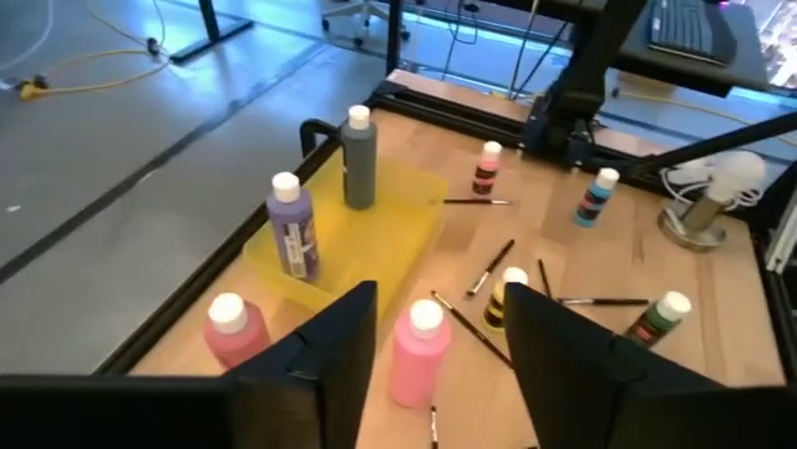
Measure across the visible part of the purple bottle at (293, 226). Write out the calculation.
True span ≈ 4.6 cm
Edge pixels: (273, 229), (314, 225)
Span in the image = sqrt((314 - 273)^2 + (229 - 225)^2) = 41 px
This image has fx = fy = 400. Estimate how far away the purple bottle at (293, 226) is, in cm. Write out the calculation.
Depth = focal length * true span / span in the image = 400 * 4.6 / 41 = 44.9 cm
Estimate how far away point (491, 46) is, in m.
3.082
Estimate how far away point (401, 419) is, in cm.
43.2
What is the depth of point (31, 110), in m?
2.130
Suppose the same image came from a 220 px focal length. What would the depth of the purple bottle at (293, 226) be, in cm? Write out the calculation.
Depth = focal length * true span / span in the image = 220 * 4.6 / 41 = 24.7 cm
